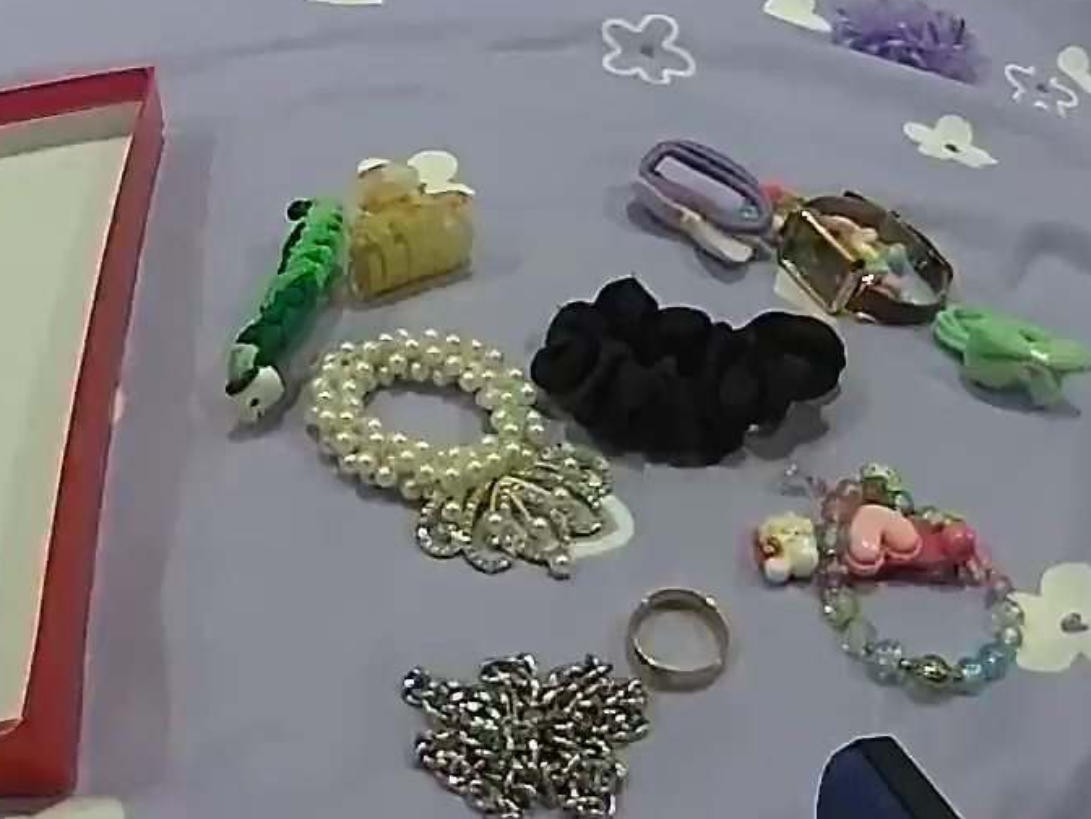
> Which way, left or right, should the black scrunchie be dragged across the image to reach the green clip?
left
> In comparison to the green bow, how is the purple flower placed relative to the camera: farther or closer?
farther
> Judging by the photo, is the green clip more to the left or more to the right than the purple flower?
left
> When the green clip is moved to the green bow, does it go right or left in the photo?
right
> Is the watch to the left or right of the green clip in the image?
right
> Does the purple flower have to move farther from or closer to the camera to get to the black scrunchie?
closer
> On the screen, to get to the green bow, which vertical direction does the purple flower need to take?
down
